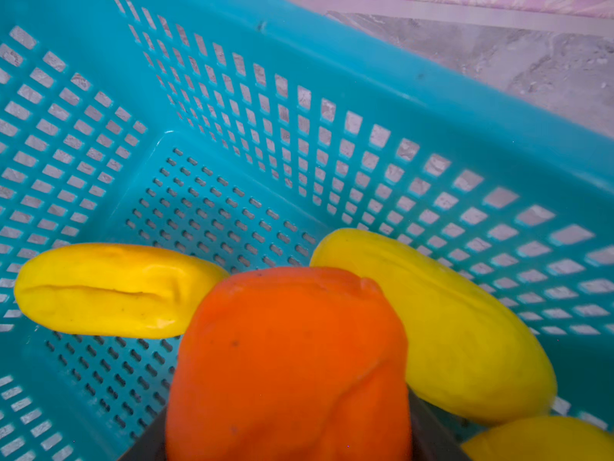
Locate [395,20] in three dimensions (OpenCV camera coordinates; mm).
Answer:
(69, -155, 205)

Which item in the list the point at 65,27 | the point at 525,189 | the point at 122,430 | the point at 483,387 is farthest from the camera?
the point at 122,430

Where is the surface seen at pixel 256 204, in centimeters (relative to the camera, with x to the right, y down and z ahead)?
(-3.6, -1.7, 18.1)

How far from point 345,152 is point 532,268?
84mm

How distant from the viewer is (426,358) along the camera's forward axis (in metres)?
0.11

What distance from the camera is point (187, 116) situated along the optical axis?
0.566 ft

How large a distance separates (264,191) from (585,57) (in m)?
0.23

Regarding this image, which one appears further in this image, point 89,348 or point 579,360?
point 89,348

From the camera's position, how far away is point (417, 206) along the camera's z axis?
0.11 m

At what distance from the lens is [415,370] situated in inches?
4.27

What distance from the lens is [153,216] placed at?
0.18 m

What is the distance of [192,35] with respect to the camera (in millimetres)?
102

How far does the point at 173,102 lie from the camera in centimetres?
16.9

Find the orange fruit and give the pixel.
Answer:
(288, 359)

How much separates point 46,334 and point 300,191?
0.21 meters

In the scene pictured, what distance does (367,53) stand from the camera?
7.8 centimetres

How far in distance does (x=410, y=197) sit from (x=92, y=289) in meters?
0.17
